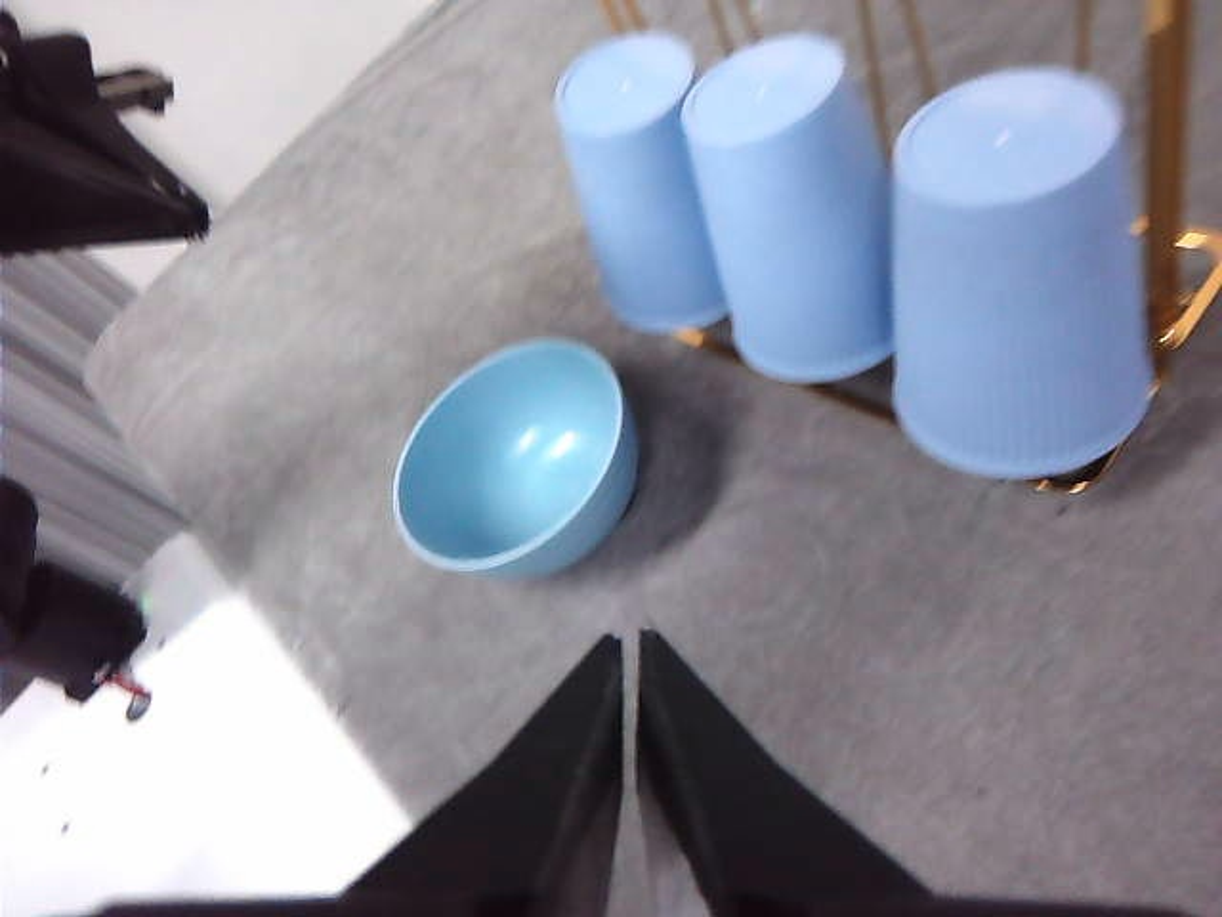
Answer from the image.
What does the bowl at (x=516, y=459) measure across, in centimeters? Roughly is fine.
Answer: Around 12 cm.
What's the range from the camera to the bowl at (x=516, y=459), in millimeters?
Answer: Around 436 mm.
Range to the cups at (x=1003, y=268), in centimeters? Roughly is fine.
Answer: Around 24 cm.
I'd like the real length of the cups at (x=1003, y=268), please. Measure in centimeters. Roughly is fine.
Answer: Around 13 cm.
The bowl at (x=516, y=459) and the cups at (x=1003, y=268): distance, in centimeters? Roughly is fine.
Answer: Around 26 cm.
